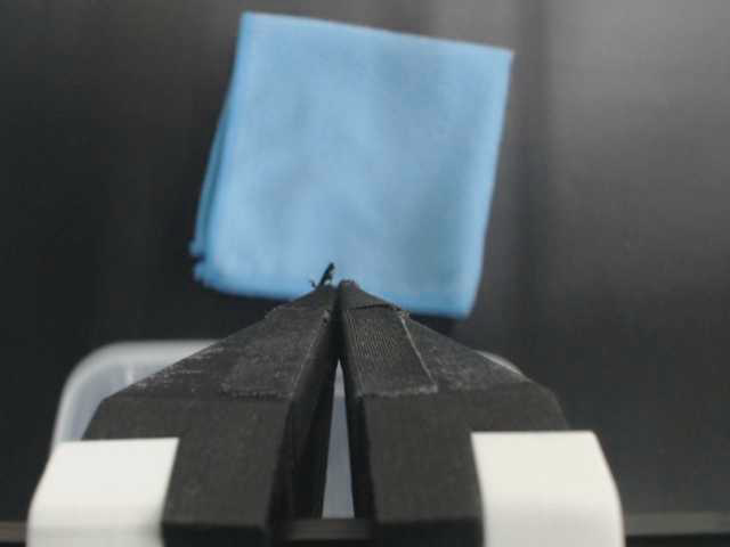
Straight-line distance, the surface at (664, 72) to the surface at (616, 405)?
A) 12in
B) 4in
C) 7in
D) 20in

C) 7in

Report the depth value at the surface at (616, 405).
A) 7in
B) 15in
C) 30in
D) 63in

B) 15in

I need to know: is the surface at (392, 255) over 6in from the camera?
A) Yes
B) No

A) Yes

Find the distance between the surface at (590, 305) and the surface at (79, 199).
A) 22in
B) 46in
C) 11in
D) 97in

C) 11in

